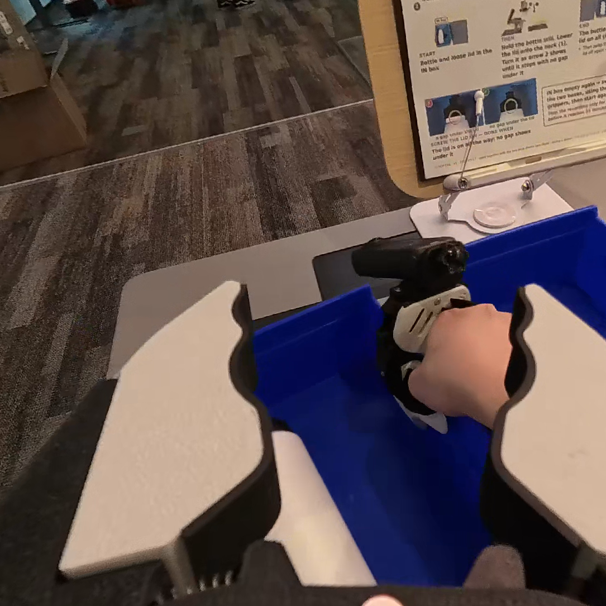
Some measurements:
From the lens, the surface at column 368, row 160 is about 2.30 metres away.
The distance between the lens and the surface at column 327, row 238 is 0.69 metres.
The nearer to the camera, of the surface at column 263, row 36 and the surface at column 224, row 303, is the surface at column 224, row 303.
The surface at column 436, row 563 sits 0.35 metres from the camera.
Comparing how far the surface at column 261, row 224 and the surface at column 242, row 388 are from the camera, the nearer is the surface at column 242, row 388.
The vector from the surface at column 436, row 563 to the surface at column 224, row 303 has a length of 0.34 metres.
